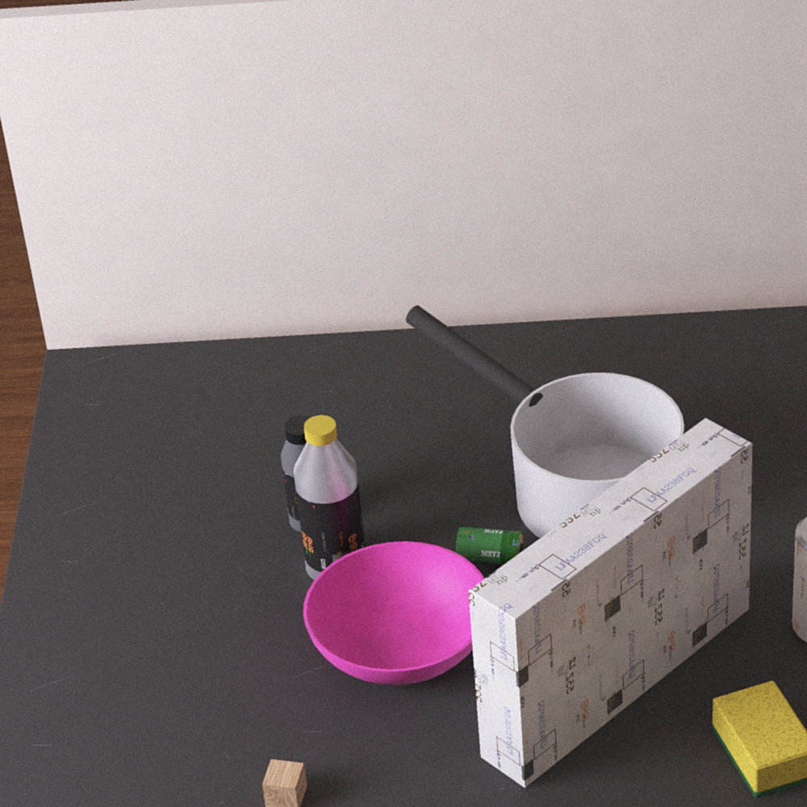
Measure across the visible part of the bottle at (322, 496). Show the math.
Real span ≈ 5.9 cm
Opposite edges: (297, 500), (358, 492)
Span in the image = √((358 − 297)² + (500 − 492)²) = 62 px
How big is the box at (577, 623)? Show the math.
Real span ≈ 32.4 cm
Opposite edges: (477, 704), (751, 486)
Span in the image = √((751 − 477)² + (704 − 486)²) = 350 px
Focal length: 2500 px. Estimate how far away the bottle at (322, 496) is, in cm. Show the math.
Distance from the camera = focal length × real span ÷ span in the image = 2500 × 5.9 ÷ 62 = 237.9 cm
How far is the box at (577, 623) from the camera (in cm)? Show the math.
Distance from the camera = focal length × real span ÷ span in the image = 2500 × 32.4 ÷ 350 = 231.4 cm
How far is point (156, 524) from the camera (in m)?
2.538
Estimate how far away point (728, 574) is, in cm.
232.4
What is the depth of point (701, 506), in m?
2.236
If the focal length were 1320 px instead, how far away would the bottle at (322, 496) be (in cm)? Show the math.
Distance from the camera = focal length × real span ÷ span in the image = 1320 × 5.9 ÷ 62 = 125.6 cm
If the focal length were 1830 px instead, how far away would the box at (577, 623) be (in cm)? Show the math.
Distance from the camera = focal length × real span ÷ span in the image = 1830 × 32.4 ÷ 350 = 169.4 cm
